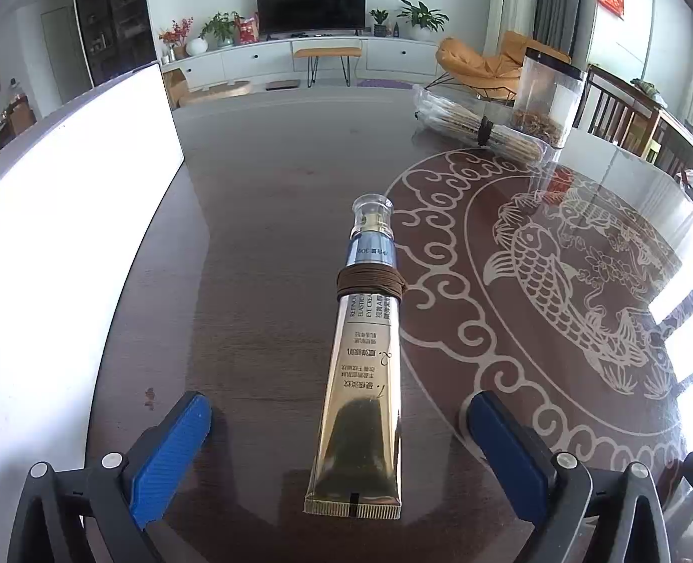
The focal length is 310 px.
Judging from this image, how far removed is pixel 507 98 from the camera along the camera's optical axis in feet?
4.631

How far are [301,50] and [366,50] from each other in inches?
20.85

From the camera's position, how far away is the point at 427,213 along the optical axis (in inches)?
7.48

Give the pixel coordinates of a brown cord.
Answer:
[371,285]

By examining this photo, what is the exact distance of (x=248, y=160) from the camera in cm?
23.7

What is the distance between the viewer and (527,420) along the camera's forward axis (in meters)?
0.107

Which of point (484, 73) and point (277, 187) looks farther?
point (484, 73)

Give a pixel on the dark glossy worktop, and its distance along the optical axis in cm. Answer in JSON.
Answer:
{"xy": [266, 200], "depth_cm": 19.8}

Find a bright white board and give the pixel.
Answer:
(45, 270)

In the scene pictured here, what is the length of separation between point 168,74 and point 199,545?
285.8cm

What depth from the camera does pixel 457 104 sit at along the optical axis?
0.260 metres

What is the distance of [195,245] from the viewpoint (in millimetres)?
171

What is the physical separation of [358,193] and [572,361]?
0.166 metres

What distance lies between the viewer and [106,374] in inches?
4.53

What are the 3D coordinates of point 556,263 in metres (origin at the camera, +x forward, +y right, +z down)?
(0.167, 0.136, -0.014)

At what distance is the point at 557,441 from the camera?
0.099 meters

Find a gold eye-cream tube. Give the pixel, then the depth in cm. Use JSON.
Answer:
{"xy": [363, 385], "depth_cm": 10.2}

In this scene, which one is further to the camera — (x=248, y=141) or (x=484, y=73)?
(x=484, y=73)

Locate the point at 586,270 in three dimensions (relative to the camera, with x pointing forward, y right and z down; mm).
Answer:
(166, 165, -12)

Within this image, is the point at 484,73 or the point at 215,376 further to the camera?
the point at 484,73
